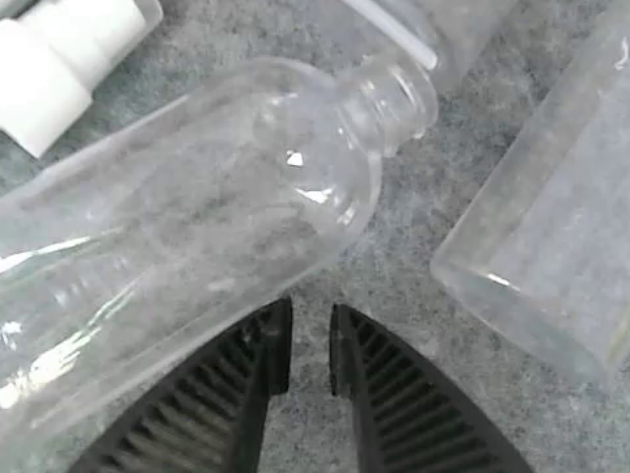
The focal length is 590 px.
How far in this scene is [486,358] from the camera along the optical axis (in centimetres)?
14.3

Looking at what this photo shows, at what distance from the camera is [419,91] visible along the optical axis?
0.142 m

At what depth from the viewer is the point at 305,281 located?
0.458ft

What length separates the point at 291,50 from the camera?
0.142m

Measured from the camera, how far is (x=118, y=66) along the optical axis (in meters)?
0.139

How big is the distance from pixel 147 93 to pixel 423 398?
0.092m

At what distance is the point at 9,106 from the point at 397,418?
92 mm

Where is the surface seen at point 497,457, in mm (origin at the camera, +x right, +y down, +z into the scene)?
(27, 33, 90)

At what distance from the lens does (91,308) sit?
5.32 inches

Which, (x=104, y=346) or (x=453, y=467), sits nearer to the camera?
(x=453, y=467)

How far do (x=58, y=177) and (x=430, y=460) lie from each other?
0.325 ft

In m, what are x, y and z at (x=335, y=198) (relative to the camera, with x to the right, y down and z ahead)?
(0.005, -0.009, 0.141)

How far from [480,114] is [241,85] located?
0.192 ft

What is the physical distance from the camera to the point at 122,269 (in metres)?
0.136

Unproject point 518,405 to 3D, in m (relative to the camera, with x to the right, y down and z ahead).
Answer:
(0.049, 0.041, 0.143)

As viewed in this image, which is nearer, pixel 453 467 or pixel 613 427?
pixel 453 467

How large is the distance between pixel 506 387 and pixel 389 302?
0.035 meters

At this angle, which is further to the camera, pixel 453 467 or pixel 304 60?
pixel 304 60

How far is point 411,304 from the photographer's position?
141 mm

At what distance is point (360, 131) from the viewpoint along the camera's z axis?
0.142 metres

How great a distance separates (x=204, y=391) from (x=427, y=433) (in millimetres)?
36
